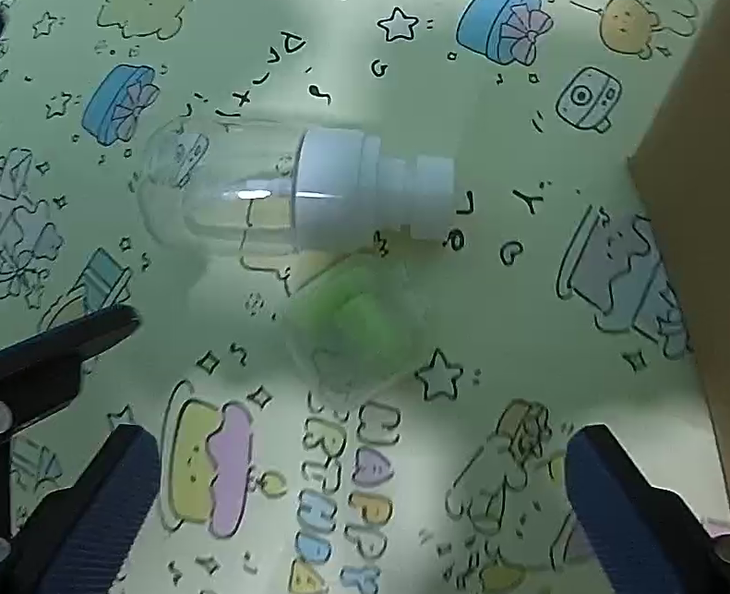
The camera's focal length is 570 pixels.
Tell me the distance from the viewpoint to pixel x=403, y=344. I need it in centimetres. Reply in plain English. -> Maybe 15.5 cm.
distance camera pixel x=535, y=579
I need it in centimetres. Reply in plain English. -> About 14.2 cm from the camera.
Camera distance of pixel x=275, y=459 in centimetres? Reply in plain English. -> About 15.5 cm from the camera.
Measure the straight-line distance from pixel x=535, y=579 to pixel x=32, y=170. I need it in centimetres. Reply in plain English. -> ~21.5 cm
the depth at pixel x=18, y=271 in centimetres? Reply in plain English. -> Looks like 17.3 cm.
